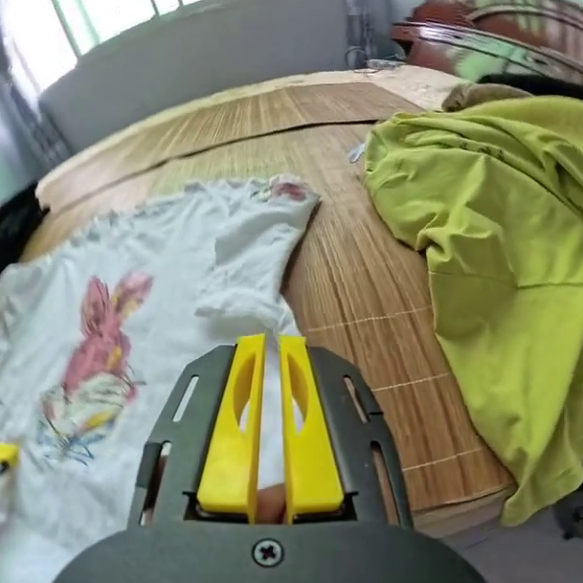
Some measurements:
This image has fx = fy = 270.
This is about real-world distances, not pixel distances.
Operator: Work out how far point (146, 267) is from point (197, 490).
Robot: 48.9 cm.
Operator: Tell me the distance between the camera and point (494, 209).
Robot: 30.7 cm.
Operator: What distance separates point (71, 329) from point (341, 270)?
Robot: 49.2 cm.
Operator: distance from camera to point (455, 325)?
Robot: 28.1 cm.
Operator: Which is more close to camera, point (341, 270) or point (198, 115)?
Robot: Point (341, 270).
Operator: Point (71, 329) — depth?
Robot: 39.7 cm.
